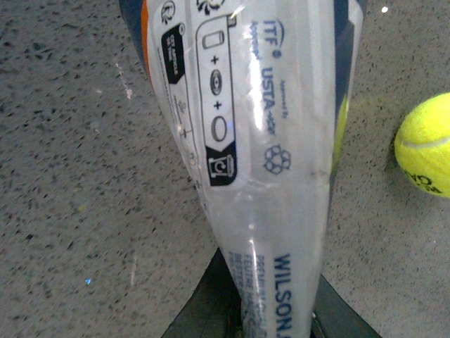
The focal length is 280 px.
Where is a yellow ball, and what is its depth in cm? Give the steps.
Position in the image: (422, 139)
Edge pixels: (422, 103), (422, 189)
Size in the image = 189 − 103 = 86 px
Physical size ≈ 5.7 cm
Depth = focal length × physical size ÷ size in the image = 280 × 5.7 ÷ 86 = 18.6 cm
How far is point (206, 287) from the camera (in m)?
0.07
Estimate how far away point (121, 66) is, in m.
0.13
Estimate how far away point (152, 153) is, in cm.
13.9
